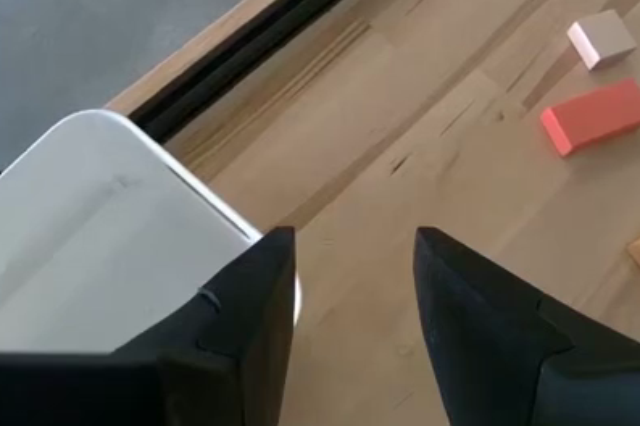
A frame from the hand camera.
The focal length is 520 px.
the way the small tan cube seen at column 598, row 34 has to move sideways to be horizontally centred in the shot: left.
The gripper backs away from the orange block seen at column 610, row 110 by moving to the left.
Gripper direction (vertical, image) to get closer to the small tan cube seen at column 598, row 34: up.
